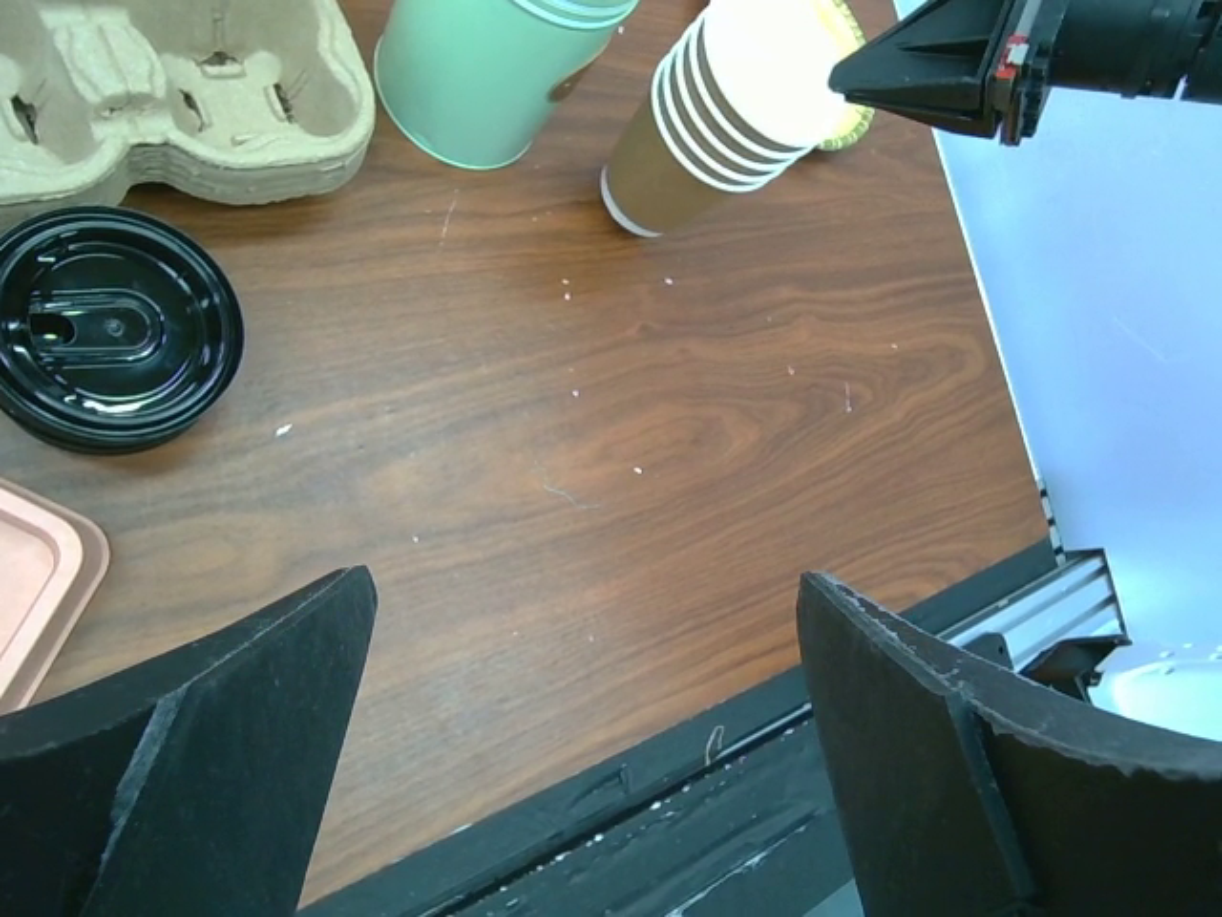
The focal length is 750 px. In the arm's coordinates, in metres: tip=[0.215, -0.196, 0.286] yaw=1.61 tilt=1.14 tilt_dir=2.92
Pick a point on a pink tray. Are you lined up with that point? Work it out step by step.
Pink tray: pixel (39, 574)
Where the gripper would land if it went straight down: (341, 617)
Offset right in the image ≈ -0.125 m
Offset up in the image ≈ 0.015 m
Image right, in the arm's axes = (cos(yaw), sin(yaw)) = (cos(1.61), sin(1.61)) = (-0.039, 0.999)
Image up, in the arm's axes = (-sin(yaw), cos(yaw)) = (-0.999, -0.039)
Move = offset right × image right + offset up × image up = -0.125 × (-0.039, 0.999) + 0.015 × (-0.999, -0.039) = (-0.010, -0.125) m
New position = tip + move = (0.215, -0.196) + (-0.010, -0.125) = (0.205, -0.321) m
Length of the move = √((-0.010)² + (-0.125)²) = 0.125 m
Lined up (within 0.02 m)? 0.125 ≥ 0.02, so no
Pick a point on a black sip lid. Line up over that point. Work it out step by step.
Black sip lid: pixel (115, 329)
Where the gripper would land if it went straight down: (341, 617)
Offset right in the image ≈ -0.109 m
Offset up in the image ≈ 0.112 m
Image right, in the arm's axes = (cos(yaw), sin(yaw)) = (cos(1.61), sin(1.61)) = (-0.039, 0.999)
Image up, in the arm's axes = (-sin(yaw), cos(yaw)) = (-0.999, -0.039)
Move = offset right × image right + offset up × image up = -0.109 × (-0.039, 0.999) + 0.112 × (-0.999, -0.039) = (-0.108, -0.113) m
New position = tip + move = (0.215, -0.196) + (-0.108, -0.113) = (0.107, -0.309) m
Length of the move = √((-0.108)² + (-0.113)²) = 0.156 m
Already lined up (within 0.02 m)? 0.156 ≥ 0.02, so no
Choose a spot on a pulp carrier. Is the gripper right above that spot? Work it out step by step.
Pulp carrier: pixel (182, 96)
Where the gripper would land if it went straight down: (341, 617)
Offset right in the image ≈ -0.101 m
Offset up in the image ≈ 0.240 m
Image right, in the arm's axes = (cos(yaw), sin(yaw)) = (cos(1.61), sin(1.61)) = (-0.039, 0.999)
Image up, in the arm's axes = (-sin(yaw), cos(yaw)) = (-0.999, -0.039)
Move = offset right × image right + offset up × image up = -0.101 × (-0.039, 0.999) + 0.240 × (-0.999, -0.039) = (-0.236, -0.110) m
New position = tip + move = (0.215, -0.196) + (-0.236, -0.110) = (-0.021, -0.306) m
Length of the move = √((-0.236)² + (-0.110)²) = 0.260 m
Lined up (within 0.02 m)? 0.260 ≥ 0.02, so no
